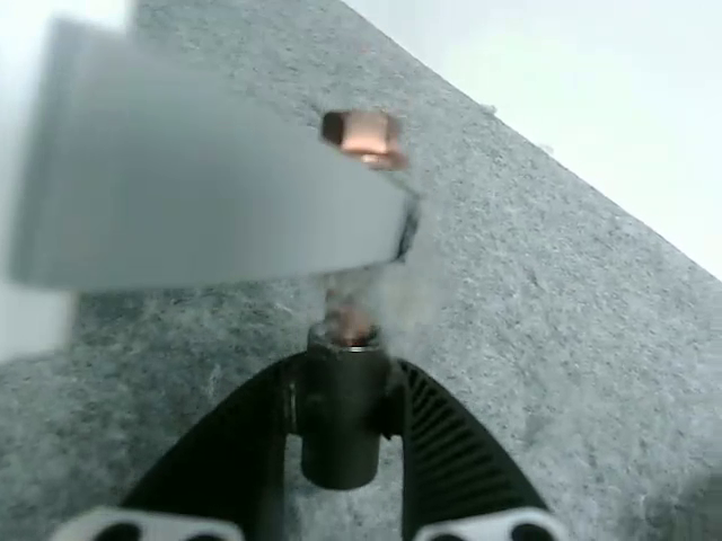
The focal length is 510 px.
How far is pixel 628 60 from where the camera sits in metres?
0.372

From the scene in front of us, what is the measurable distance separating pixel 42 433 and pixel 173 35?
285 mm

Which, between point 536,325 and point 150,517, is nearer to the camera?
point 150,517

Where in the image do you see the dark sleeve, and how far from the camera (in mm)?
(340, 423), 111 mm

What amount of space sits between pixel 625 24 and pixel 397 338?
0.975 ft

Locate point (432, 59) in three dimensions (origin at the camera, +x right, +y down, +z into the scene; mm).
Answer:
(54, -195, 469)

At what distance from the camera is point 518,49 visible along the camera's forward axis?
41.9 cm

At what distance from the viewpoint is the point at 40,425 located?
0.533ft

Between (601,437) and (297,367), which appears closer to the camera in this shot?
(297,367)

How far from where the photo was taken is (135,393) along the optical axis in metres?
0.179

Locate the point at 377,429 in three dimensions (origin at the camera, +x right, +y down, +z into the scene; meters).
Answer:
(0.001, 0.036, 0.116)

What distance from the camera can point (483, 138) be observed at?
0.411m

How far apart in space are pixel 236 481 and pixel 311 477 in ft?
0.122

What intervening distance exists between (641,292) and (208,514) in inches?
13.03

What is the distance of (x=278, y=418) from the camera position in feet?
0.338

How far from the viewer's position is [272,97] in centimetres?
33.9

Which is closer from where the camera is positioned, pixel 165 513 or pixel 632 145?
pixel 165 513

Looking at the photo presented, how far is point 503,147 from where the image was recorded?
0.412 metres
